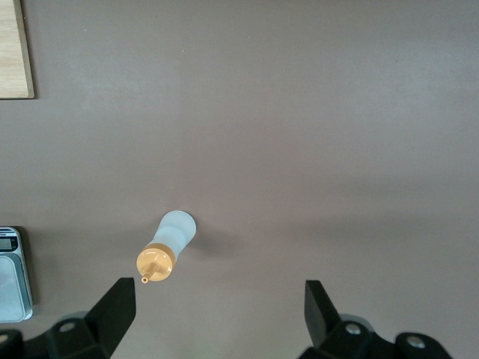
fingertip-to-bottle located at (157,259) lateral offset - Left by 4.2 in.
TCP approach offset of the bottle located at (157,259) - 9.7 in.
